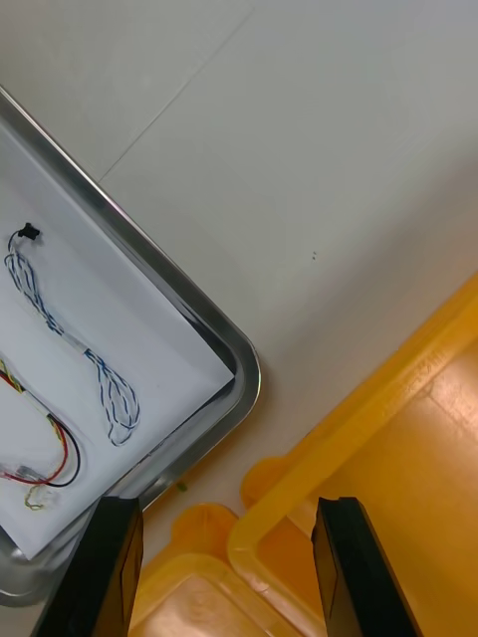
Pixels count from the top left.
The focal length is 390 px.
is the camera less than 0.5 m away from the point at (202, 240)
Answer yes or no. yes
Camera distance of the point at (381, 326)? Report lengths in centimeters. around 27.0 cm
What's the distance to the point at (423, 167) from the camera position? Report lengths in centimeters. around 25.9 cm
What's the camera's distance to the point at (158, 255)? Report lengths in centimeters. around 26.6 cm
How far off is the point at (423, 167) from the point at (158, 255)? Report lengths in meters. around 0.186 m
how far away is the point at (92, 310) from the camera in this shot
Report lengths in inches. around 10.8 in
